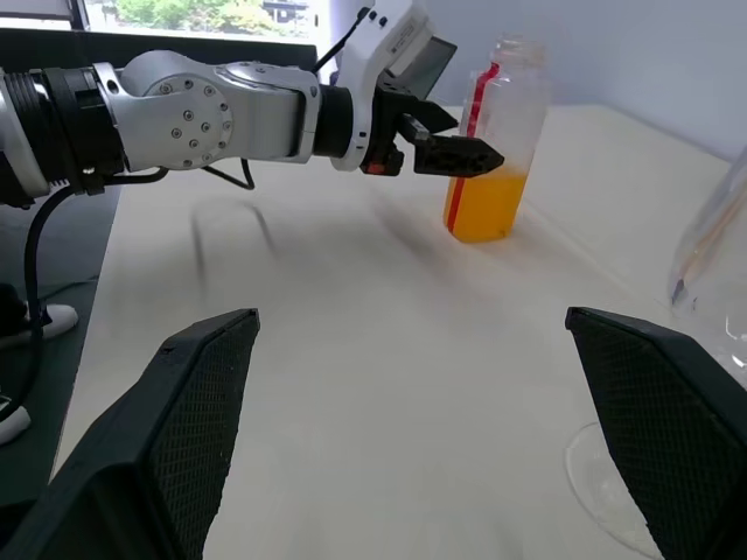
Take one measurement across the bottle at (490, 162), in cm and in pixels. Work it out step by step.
Real size ≈ 15.7 cm
Opposite edges: (469, 242), (524, 40)
Size in pixels = sqrt((524 - 469)^2 + (242 - 40)^2) = 209 px
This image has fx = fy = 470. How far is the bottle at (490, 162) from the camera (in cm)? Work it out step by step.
Depth = focal length * real size / size in pixels = 470 * 15.7 / 209 = 35.3 cm
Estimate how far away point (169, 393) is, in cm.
6.6
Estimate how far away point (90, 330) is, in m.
0.288
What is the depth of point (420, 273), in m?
0.360
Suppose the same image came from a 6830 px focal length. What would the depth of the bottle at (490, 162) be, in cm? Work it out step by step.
Depth = focal length * real size / size in pixels = 6830 * 15.7 / 209 = 513.1 cm
